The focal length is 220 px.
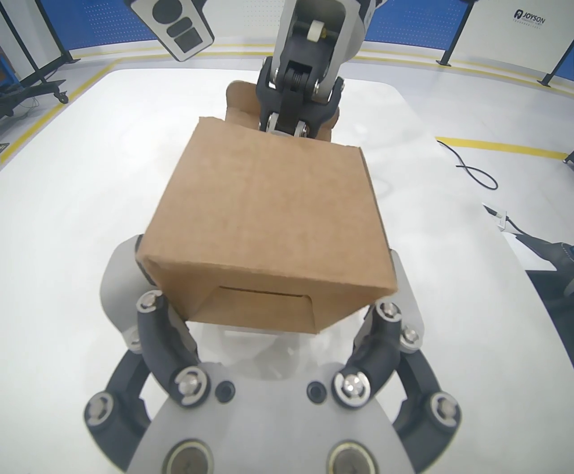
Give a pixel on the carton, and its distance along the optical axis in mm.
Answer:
(268, 216), 77 mm

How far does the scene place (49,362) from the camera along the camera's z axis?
0.131 meters

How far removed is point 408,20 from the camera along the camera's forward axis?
6.726ft

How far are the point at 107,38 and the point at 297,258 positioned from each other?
366.2 cm

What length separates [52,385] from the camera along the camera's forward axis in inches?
4.88

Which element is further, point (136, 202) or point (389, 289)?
point (136, 202)

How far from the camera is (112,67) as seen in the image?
215.5 cm

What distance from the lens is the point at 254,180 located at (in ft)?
0.278

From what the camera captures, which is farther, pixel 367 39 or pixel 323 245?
pixel 367 39

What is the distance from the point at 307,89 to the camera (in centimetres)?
10.7

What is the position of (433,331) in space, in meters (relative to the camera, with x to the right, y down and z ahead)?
(0.121, 0.069, 0.157)

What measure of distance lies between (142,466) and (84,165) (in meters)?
0.319

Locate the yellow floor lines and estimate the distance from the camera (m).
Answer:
(493, 145), 1.364 m

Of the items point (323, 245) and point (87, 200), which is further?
point (87, 200)

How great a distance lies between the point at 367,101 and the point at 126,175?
0.402m

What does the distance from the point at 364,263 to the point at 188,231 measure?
0.192ft

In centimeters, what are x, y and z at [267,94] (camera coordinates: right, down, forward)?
(-0.4, -8.2, 11.9)

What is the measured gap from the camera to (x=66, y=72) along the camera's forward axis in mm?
2142

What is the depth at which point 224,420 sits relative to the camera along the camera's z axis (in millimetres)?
50
